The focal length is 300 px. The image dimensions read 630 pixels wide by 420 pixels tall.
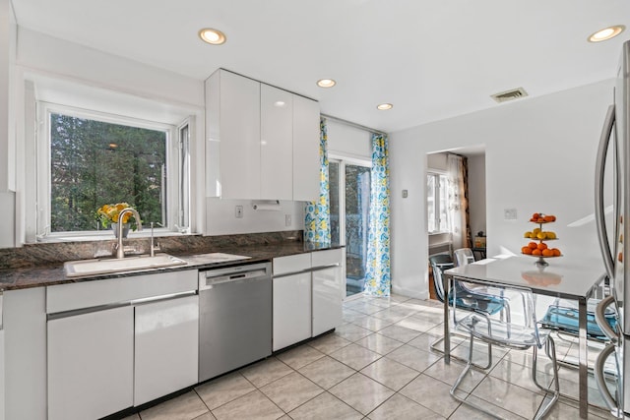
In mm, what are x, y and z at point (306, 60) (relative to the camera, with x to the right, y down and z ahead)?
(-66, -1185, 2344)

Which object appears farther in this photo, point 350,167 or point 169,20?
point 350,167

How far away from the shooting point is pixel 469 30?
1959 mm

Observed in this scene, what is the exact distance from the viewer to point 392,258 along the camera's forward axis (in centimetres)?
449

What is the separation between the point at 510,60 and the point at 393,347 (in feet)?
8.55

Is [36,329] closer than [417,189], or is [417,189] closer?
[36,329]

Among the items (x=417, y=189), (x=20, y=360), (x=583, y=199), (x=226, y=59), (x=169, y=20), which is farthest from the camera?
(x=417, y=189)

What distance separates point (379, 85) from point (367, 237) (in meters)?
2.31

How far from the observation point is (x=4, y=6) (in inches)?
61.9

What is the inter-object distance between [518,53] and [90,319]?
3.37 metres

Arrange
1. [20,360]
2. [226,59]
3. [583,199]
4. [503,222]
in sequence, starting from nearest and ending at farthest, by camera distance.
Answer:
[20,360] < [226,59] < [583,199] < [503,222]

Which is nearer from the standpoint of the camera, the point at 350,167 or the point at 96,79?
the point at 96,79

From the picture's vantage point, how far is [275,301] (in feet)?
8.04

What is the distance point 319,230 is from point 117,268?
6.60 feet

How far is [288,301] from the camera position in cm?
255

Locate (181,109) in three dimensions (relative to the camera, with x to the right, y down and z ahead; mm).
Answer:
(-1169, -880, 2594)

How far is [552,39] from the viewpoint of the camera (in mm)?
2068

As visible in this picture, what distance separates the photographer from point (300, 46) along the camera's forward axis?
2.15 meters

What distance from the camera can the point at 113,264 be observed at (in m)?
2.10

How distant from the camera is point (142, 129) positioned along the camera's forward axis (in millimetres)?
2758

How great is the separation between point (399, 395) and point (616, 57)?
3.07m

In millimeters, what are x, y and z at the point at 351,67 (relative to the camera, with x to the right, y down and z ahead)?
(307, -1186, 2459)

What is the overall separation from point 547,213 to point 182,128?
3801mm
